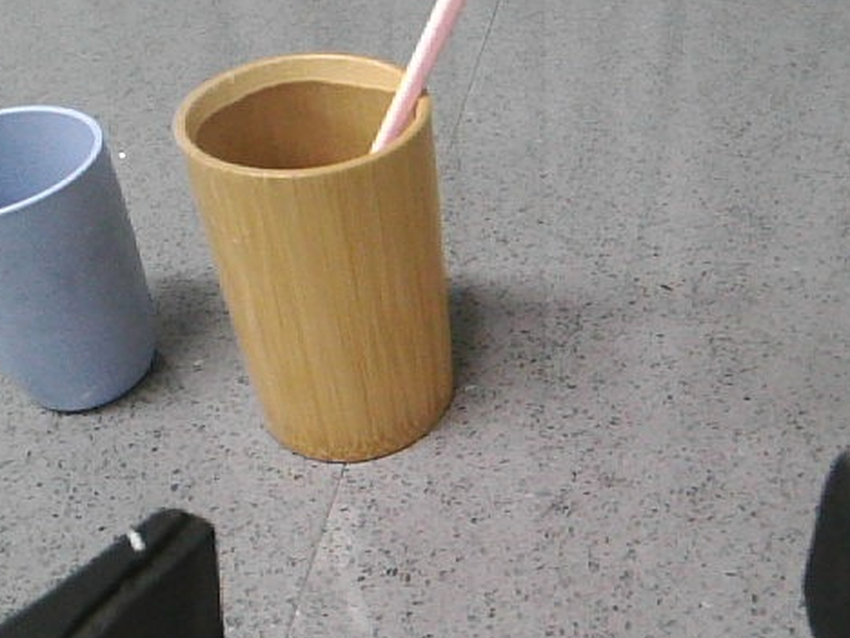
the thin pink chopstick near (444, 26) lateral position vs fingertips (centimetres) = 1.9 to the left
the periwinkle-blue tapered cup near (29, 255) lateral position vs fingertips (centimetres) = 16.3 to the left
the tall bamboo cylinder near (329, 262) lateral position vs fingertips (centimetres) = 5.5 to the left
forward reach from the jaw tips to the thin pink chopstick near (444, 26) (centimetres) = 20.2
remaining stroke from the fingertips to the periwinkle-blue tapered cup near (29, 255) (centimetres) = 20.0
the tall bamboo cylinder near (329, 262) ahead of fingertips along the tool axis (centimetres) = 17.3
